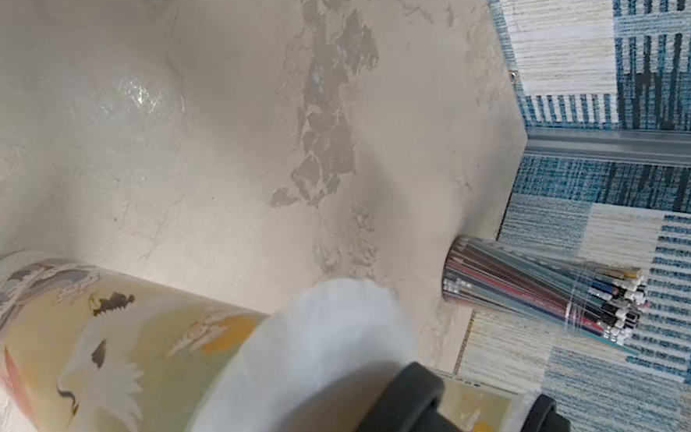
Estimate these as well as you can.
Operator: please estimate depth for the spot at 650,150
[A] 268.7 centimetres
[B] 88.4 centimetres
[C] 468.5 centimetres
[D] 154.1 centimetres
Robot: B
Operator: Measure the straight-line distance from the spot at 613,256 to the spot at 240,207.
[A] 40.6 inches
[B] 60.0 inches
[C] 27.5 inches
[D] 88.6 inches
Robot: C
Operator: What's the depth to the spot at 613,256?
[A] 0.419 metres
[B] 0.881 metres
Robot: B
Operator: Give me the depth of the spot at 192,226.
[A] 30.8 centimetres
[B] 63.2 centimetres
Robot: A
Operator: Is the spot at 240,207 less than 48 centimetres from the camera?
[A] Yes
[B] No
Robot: A
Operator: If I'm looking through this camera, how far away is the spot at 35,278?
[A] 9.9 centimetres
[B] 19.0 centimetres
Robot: B
